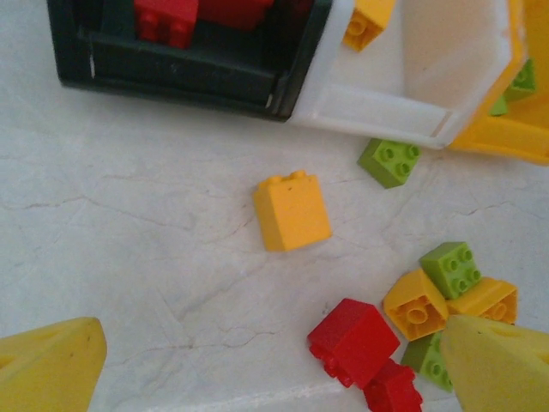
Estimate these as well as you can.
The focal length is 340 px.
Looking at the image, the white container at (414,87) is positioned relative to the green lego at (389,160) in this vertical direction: up.
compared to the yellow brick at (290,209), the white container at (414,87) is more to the right in this shot.
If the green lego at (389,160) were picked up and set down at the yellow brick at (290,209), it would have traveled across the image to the left.
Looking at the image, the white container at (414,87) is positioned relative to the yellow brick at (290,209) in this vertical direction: up.
